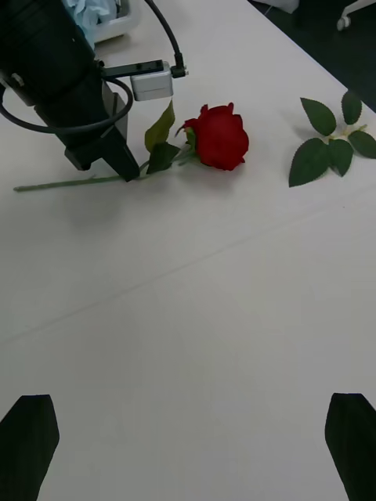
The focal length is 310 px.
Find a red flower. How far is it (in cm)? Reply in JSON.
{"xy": [218, 138], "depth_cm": 36.0}
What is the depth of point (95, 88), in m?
0.292
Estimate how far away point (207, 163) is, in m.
0.389
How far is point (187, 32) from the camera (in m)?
0.552
